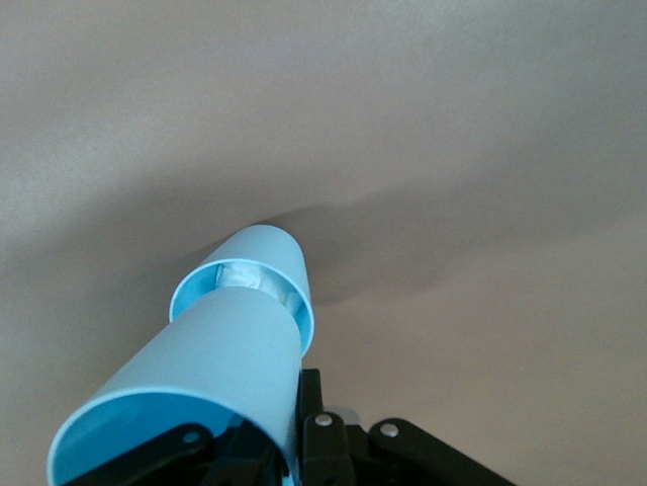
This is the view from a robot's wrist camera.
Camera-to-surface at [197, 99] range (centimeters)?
24 cm
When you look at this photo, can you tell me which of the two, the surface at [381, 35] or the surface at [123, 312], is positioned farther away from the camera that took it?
the surface at [123, 312]
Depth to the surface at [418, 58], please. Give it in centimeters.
24 cm
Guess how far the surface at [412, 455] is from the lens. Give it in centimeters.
10 cm
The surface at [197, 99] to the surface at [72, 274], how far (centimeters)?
16 cm
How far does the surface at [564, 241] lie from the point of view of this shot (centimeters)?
28 cm
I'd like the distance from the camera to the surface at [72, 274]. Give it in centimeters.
29 cm
